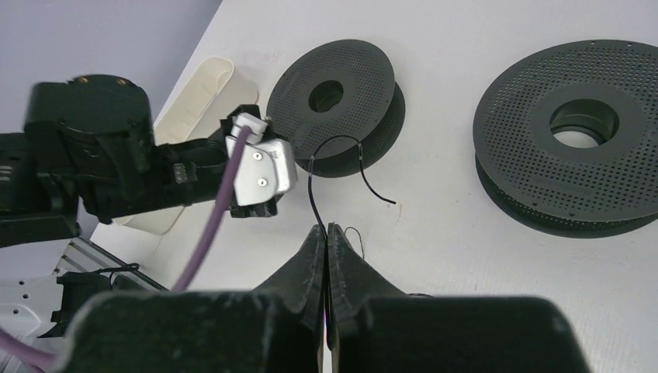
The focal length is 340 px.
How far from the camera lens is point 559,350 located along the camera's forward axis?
0.092 ft

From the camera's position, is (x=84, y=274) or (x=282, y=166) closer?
(x=282, y=166)

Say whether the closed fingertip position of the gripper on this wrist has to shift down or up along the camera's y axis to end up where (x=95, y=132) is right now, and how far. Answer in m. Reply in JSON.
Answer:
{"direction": "up", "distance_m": 0.052}

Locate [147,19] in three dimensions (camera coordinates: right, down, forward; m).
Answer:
(-0.410, -0.383, 0.768)

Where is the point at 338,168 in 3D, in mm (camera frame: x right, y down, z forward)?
(19, -26, 478)

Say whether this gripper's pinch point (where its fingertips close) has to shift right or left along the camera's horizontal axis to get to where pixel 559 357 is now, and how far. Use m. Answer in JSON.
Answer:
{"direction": "right", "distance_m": 0.021}

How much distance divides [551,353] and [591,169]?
35.7 centimetres

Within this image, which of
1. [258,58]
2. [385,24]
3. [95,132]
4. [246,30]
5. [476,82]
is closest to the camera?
[95,132]

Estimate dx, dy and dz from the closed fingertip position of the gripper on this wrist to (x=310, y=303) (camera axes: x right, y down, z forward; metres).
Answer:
(-0.002, 0.005, -0.086)

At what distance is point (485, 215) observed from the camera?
1.277 ft

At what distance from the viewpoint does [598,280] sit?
323 millimetres

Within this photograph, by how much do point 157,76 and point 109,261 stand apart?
0.447 meters

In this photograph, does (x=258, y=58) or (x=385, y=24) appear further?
(x=258, y=58)

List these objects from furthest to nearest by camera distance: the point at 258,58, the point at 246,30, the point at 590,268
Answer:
the point at 246,30 > the point at 258,58 > the point at 590,268

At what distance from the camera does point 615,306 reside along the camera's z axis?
31.1 centimetres

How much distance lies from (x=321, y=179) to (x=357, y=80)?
0.152 meters

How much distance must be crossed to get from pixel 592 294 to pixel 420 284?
16.7 centimetres

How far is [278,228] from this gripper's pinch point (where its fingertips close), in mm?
366

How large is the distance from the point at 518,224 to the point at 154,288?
562 mm

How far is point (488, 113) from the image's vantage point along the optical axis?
364 mm

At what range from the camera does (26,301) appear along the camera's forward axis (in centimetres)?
41.8

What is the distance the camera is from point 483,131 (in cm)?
36.0

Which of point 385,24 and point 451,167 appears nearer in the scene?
point 451,167

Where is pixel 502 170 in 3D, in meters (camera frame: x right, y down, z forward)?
(0.181, -0.016, 0.336)

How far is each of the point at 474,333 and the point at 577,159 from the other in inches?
14.29

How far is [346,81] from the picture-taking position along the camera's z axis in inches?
18.37

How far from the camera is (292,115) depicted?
0.485 metres
